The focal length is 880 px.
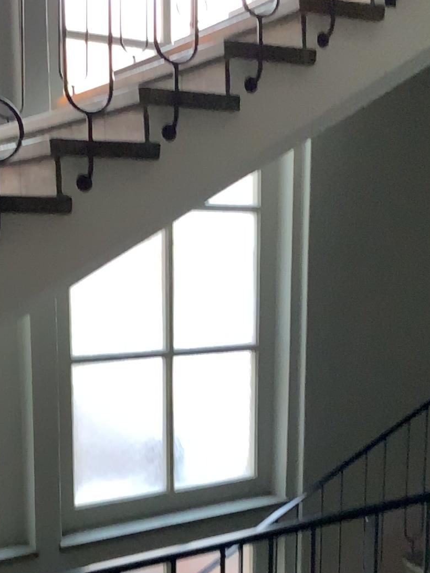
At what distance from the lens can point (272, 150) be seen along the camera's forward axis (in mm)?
3040

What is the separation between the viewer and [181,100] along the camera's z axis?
2.88 m

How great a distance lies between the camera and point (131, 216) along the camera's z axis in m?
2.79

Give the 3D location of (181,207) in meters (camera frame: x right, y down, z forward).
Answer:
(-0.11, -0.25, 2.91)

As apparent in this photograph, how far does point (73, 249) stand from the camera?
2708 millimetres

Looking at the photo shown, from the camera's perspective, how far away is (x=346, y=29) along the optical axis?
3161mm

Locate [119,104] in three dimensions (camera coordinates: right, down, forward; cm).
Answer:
(-30, -57, 285)

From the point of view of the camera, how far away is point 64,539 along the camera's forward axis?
15.7ft

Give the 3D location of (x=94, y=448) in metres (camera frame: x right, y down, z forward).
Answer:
(-0.68, 0.91, 4.96)

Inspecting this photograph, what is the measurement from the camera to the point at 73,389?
484 centimetres

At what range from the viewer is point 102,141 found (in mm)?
2870

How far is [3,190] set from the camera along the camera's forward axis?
289 cm
